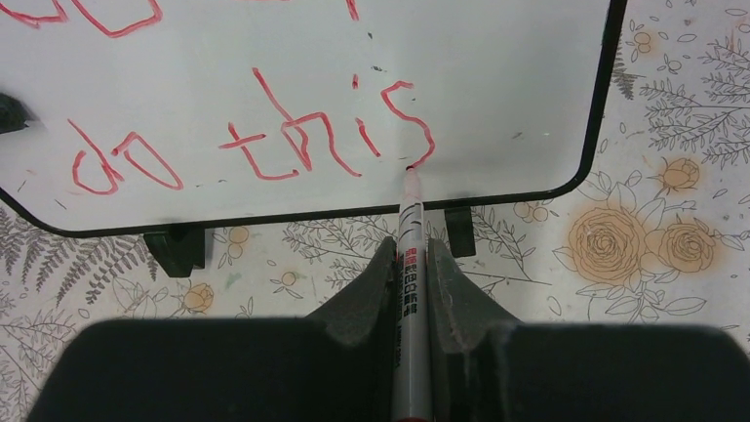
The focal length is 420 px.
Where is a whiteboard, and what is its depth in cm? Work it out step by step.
Location: (239, 87)
Opposite edges: (10, 95), (605, 95)
Size in the image = 605 - 10 = 595 px
Actual size ~ 24.5 cm
Depth = focal length * actual size / size in the image = 420 * 24.5 / 595 = 17.3 cm
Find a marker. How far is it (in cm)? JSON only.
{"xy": [412, 338], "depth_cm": 9.7}
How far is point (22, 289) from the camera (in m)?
0.268
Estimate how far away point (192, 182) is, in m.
0.207
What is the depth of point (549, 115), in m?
0.170
